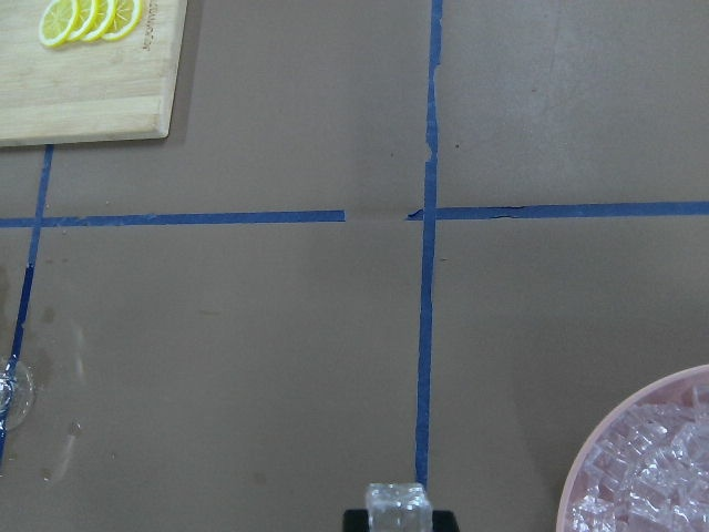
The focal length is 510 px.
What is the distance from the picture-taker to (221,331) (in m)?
0.446

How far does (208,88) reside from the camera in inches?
19.62

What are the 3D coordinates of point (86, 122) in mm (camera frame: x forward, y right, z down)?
(508, -267, -141)

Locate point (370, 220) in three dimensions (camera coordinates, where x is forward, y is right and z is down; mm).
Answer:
(431, 12, -37)

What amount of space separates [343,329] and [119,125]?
299 millimetres

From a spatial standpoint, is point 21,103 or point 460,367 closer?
point 460,367

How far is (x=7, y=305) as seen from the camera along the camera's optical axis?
51.1cm

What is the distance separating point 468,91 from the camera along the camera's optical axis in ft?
1.412

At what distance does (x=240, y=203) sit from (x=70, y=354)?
0.216m

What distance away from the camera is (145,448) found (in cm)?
44.4

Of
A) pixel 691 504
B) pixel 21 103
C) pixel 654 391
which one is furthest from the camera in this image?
pixel 21 103

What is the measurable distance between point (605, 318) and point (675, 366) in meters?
0.054

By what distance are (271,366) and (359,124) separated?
22.2 cm

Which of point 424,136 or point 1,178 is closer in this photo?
point 424,136

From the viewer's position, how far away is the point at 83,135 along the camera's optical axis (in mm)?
508

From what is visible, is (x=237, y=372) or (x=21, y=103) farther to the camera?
(x=21, y=103)

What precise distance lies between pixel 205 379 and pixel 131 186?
0.672ft

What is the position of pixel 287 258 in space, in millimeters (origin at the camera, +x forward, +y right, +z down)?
(444, -59, -5)

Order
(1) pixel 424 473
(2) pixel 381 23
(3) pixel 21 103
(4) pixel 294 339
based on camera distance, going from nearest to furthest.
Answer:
(1) pixel 424 473 < (4) pixel 294 339 < (2) pixel 381 23 < (3) pixel 21 103

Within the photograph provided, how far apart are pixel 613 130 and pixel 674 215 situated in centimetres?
7.9

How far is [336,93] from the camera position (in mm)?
462

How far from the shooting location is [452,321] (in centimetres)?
39.8

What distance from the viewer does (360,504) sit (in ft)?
1.276
